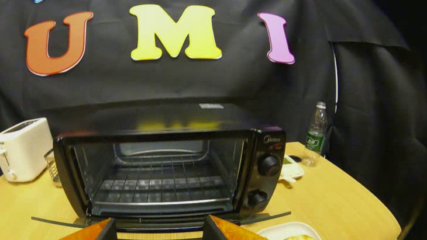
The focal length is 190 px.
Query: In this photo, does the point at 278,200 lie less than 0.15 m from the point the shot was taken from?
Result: No.
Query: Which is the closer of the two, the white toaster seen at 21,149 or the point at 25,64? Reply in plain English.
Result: Looks like the white toaster seen at 21,149.
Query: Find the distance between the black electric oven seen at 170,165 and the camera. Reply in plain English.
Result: About 0.405 m from the camera.
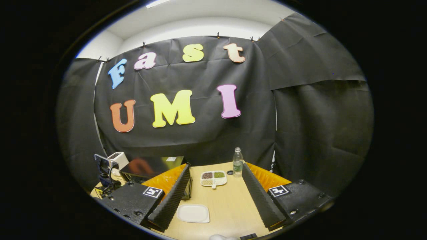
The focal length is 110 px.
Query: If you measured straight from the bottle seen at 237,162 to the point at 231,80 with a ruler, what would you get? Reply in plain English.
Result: Approximately 0.722 m.
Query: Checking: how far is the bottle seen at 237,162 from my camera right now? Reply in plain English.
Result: Close to 0.549 m.
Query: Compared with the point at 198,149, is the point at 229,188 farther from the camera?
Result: No.
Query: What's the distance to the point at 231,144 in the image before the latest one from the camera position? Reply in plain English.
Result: 0.315 m or so.
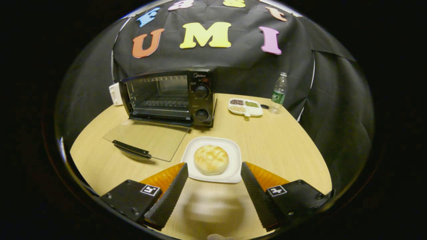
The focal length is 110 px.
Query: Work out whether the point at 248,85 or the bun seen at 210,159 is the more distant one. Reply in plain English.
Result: The point at 248,85 sits farther back.
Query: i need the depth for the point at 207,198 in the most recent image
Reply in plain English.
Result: The depth is 0.167 m.
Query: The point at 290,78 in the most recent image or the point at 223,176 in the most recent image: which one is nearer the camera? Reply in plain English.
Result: That's the point at 223,176 in the most recent image.
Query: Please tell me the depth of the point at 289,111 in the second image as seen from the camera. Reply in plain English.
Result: Estimated at 0.695 m.
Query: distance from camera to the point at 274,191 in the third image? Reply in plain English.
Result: Around 0.062 m.
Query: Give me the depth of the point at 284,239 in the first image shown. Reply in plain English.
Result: Approximately 0.243 m.
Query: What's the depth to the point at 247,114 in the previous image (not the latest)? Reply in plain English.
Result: It's about 0.879 m away.
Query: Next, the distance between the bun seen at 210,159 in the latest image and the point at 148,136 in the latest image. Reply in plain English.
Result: My estimate is 0.251 m.
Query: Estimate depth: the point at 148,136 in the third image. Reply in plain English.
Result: The depth is 0.320 m.
